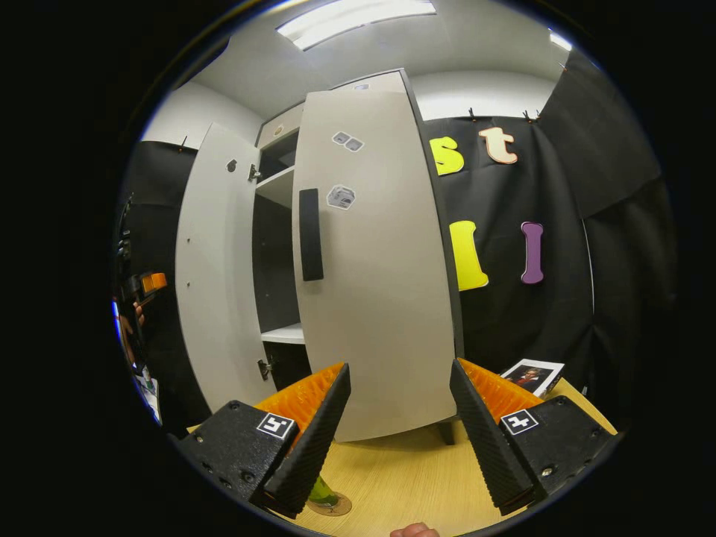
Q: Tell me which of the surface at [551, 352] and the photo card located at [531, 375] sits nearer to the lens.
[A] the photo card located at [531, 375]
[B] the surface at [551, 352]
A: A
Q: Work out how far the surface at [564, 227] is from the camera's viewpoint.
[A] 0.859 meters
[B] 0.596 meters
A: B
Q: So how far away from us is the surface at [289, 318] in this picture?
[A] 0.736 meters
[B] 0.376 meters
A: A
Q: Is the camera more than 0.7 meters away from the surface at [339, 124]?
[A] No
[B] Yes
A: A
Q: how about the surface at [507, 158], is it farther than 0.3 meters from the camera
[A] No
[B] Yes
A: B
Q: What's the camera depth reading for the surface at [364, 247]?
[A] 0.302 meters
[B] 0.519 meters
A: A
